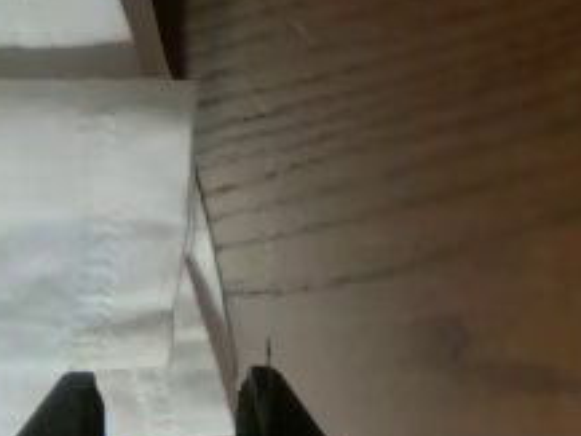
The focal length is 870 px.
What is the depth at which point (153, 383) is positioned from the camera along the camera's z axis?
22.0cm

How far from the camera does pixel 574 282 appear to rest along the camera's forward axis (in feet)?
0.712

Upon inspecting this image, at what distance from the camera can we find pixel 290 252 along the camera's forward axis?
20.1cm

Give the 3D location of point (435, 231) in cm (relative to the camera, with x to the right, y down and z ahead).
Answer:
(3.2, 0.2, 20.3)

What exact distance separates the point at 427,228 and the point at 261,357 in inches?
2.06

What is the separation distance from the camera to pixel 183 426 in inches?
9.07

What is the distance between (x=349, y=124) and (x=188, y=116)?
33 millimetres

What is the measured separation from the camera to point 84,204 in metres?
0.185

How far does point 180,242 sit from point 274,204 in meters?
0.023

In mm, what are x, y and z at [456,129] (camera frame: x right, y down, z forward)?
(34, -19, 187)

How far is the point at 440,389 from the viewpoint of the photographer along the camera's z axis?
0.768 feet

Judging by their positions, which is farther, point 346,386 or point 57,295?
point 346,386

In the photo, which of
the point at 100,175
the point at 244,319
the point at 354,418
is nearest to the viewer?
the point at 100,175

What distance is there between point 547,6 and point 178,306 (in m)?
0.104

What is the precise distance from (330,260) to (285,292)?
14mm

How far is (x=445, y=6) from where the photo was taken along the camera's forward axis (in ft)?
0.556

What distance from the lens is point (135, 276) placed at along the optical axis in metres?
0.199

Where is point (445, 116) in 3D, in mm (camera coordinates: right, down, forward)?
(31, -21, 185)

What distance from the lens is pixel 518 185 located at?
0.198 m

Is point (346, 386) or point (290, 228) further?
point (346, 386)

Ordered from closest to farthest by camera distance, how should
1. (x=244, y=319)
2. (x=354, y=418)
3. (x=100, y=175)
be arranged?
(x=100, y=175) → (x=244, y=319) → (x=354, y=418)
